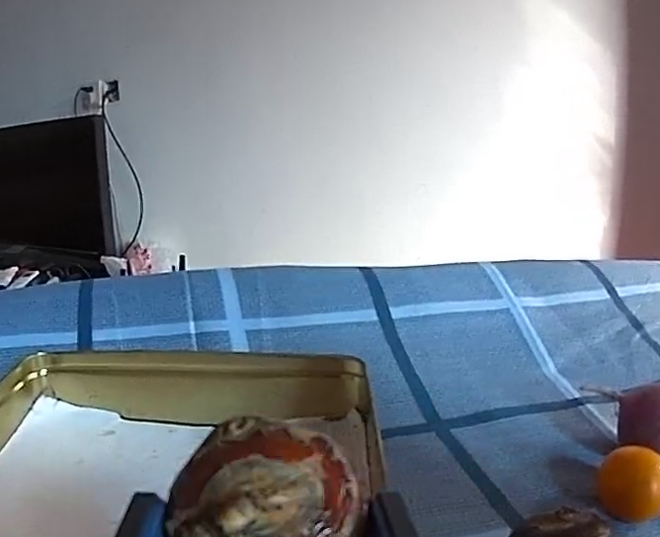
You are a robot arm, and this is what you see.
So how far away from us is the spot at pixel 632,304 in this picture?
0.467 m
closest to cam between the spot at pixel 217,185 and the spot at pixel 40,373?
the spot at pixel 40,373
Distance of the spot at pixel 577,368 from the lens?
0.406 m
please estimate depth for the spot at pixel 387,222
1.485 m
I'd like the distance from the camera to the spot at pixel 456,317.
0.433 m
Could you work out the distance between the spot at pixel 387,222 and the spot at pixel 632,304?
1.034 m
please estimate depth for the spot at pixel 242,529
0.096 m
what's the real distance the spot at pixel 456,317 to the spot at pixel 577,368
0.097 m
